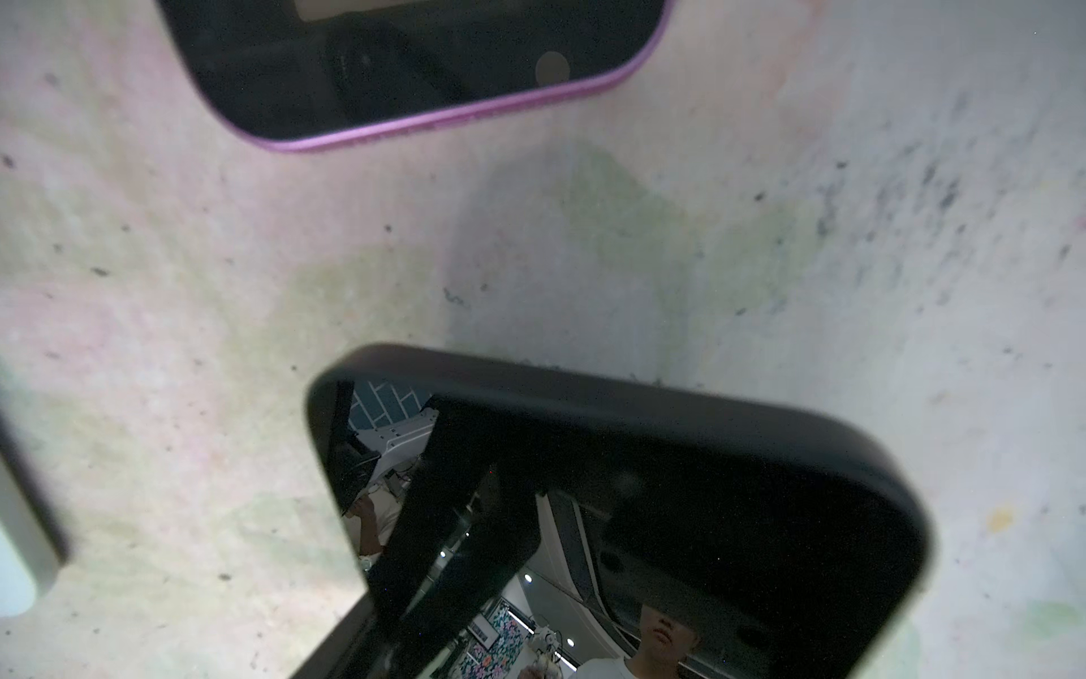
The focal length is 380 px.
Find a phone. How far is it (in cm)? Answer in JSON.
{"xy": [314, 74], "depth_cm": 5.5}
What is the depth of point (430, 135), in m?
0.06
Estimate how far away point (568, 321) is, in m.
0.08
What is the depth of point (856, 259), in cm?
7.4
